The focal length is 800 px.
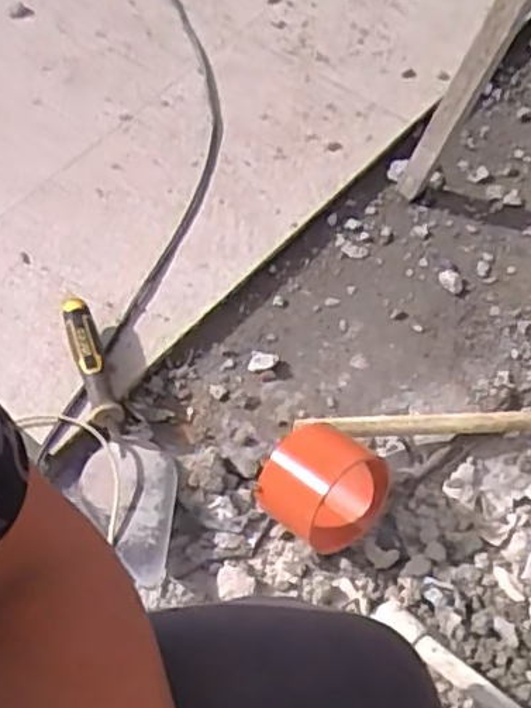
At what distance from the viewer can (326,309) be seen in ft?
3.101

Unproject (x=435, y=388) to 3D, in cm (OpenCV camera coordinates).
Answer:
(18.9, 3.9, 87.6)

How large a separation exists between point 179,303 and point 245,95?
14.61 inches

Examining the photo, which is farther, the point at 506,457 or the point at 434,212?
the point at 434,212

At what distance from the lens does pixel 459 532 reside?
0.774 m

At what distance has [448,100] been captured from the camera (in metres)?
0.868

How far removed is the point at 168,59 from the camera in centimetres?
122.7

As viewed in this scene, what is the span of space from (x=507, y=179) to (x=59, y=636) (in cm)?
85.6

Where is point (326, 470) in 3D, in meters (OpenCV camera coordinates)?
(0.056, 0.107, 0.720)

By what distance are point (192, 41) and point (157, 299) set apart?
48.0 centimetres

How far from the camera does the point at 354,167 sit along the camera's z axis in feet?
3.443

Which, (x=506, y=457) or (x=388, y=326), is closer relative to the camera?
(x=506, y=457)

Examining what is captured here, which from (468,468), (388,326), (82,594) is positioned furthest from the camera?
(388,326)

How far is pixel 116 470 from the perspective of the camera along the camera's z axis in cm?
84.2

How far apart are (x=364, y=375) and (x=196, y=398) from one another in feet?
0.616

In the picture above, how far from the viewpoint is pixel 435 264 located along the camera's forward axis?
968 millimetres

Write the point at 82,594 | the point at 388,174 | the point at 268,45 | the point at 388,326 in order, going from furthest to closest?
the point at 268,45, the point at 388,174, the point at 388,326, the point at 82,594

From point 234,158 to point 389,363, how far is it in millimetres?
356

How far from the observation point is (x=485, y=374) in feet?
2.893

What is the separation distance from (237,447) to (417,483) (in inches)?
7.73

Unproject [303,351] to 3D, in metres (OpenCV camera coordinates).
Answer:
(0.044, 0.000, 0.914)

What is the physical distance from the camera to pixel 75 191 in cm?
108.7

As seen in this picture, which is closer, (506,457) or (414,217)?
(506,457)
